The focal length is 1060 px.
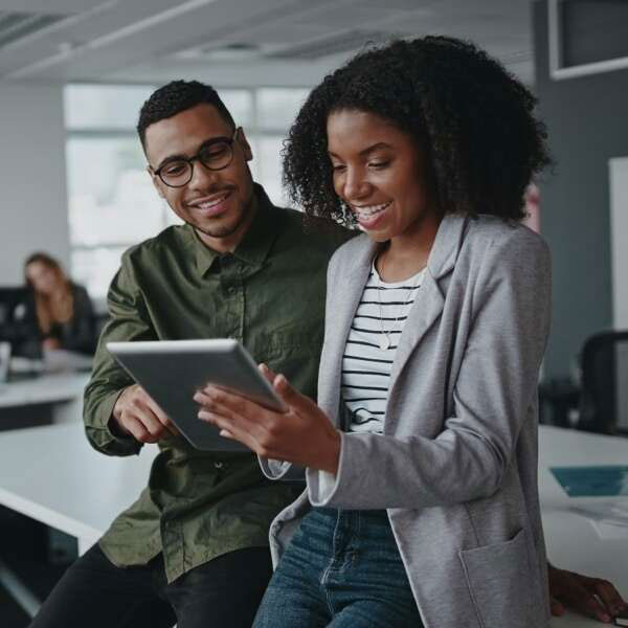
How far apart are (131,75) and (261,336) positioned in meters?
8.93

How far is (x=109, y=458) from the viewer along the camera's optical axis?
2807mm

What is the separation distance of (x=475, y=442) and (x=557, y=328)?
5.54 meters

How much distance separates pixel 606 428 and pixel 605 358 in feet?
0.92

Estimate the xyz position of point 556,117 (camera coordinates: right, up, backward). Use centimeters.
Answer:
(150, 121, -655)

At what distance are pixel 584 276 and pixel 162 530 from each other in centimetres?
502

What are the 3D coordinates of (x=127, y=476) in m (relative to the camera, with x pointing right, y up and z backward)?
(-0.46, -0.40, -2.60)

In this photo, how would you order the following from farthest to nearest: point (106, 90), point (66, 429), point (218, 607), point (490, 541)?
point (106, 90) > point (66, 429) > point (218, 607) > point (490, 541)

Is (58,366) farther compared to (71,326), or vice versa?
(71,326)

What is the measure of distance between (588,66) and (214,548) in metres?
5.15

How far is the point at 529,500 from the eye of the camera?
1.50 meters

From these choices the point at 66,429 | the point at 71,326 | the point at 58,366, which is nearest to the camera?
the point at 66,429

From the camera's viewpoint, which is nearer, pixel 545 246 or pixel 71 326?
pixel 545 246

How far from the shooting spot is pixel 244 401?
1365 mm

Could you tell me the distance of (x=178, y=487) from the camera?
2.01 meters

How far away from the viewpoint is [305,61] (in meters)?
9.64

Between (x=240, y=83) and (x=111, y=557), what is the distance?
9349 millimetres

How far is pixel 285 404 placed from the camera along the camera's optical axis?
4.45ft

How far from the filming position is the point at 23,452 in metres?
2.93

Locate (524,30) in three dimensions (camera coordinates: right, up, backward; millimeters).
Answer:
(1624, 2180, -8156)

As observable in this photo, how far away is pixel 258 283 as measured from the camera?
201cm

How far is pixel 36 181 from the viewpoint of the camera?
32.5 ft

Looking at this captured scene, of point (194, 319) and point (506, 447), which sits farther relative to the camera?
point (194, 319)
